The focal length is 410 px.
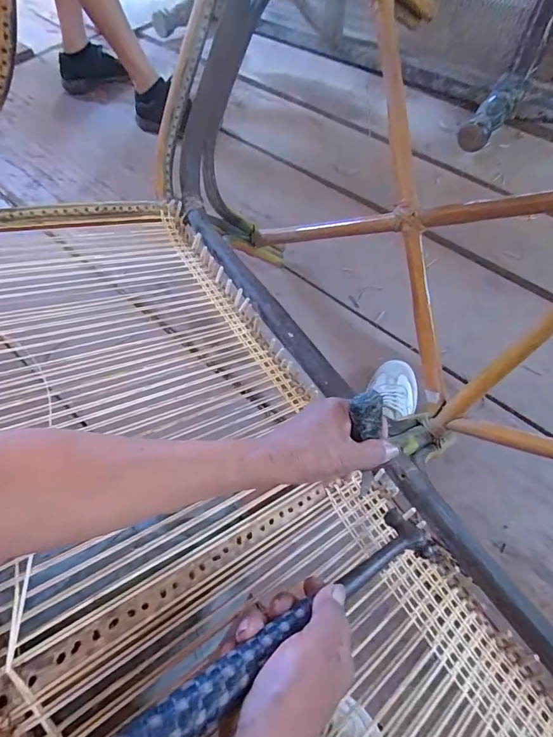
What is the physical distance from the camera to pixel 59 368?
428 mm

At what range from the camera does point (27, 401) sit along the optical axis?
39.3cm

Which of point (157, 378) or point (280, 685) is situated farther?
point (157, 378)

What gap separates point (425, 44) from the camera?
4.475 ft

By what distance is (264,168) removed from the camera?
117.4cm

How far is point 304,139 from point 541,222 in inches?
28.83

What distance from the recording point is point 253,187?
1144 mm

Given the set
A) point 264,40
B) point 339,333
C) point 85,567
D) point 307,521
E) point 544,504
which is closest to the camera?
point 85,567

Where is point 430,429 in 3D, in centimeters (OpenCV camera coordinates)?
(24.8, 9.7, 65.4)

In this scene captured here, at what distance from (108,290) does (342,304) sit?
22.86 inches

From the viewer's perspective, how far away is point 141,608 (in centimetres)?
31.7

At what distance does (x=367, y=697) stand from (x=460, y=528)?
19.5 cm

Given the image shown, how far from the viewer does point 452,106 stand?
1368mm

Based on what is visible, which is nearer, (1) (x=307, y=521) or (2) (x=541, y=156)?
(1) (x=307, y=521)

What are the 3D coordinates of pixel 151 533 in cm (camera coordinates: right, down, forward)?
(-10.9, 14.4, 35.5)

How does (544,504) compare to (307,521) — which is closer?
(307,521)

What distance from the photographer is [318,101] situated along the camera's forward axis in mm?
1416

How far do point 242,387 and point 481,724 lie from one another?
0.381 m

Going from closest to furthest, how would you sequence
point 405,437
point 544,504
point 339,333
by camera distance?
point 405,437 < point 544,504 < point 339,333

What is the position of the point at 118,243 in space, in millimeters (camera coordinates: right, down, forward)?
(-225, -177, 579)

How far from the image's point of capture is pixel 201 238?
0.634m

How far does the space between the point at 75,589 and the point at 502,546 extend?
0.679 metres

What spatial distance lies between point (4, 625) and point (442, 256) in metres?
1.073
